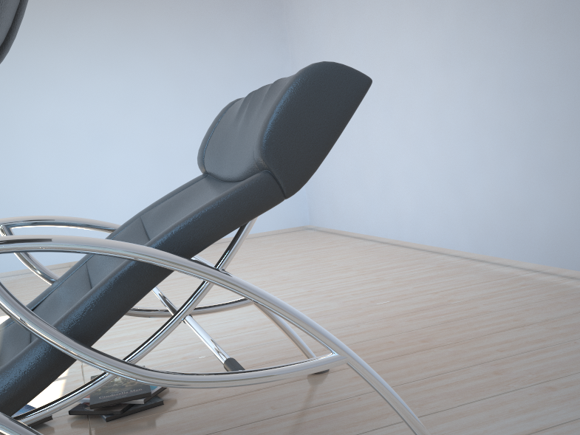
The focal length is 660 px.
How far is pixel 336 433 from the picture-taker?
1756 mm

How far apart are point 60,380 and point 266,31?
4.59 metres

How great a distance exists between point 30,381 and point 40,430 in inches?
34.9

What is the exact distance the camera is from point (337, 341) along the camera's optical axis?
1.45 metres

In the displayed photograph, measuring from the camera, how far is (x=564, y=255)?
127 inches

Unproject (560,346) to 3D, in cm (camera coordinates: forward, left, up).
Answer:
(222, -93, -45)

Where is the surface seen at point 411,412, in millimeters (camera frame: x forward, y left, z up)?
(1520, -286, -458)

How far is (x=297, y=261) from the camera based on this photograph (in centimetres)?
471

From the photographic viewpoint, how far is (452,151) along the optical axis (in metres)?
4.03

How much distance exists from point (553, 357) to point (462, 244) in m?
1.98

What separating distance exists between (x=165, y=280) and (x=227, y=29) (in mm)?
2798

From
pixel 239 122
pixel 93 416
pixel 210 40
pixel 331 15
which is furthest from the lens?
pixel 210 40

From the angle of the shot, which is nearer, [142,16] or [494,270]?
[494,270]

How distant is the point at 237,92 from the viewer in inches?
248

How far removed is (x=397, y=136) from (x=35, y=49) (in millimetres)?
3240

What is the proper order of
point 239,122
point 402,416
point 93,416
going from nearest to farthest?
point 402,416
point 239,122
point 93,416

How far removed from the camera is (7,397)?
1.26 meters

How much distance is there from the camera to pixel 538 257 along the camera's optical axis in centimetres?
341

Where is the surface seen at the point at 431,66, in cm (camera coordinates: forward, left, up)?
(413, -89, 95)

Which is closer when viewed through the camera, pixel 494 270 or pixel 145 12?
pixel 494 270

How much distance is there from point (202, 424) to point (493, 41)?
2.61 meters

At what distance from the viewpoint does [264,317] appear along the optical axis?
314cm
